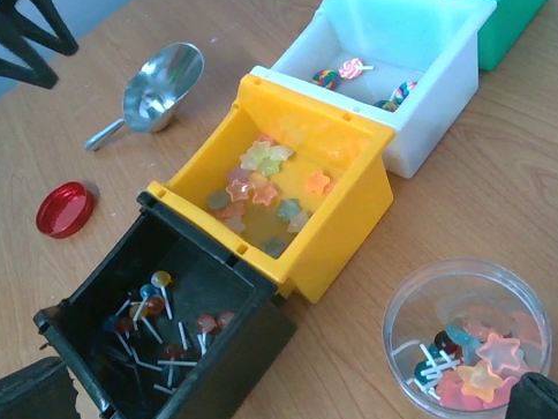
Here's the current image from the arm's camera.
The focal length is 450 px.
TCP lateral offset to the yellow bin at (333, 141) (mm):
26 to the right
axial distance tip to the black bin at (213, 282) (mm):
240
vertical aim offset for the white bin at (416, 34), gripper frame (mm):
59 up
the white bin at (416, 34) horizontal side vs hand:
right
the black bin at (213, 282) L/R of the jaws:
left
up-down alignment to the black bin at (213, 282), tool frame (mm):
124 down
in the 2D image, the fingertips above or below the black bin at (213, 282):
below
